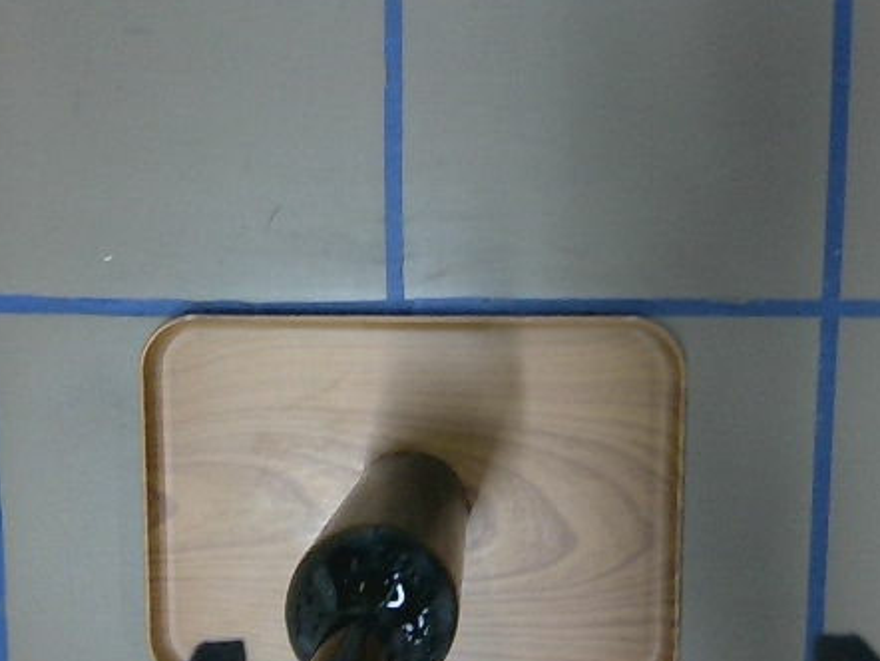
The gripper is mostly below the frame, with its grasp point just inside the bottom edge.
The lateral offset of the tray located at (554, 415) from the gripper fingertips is 46 millimeters to the right.
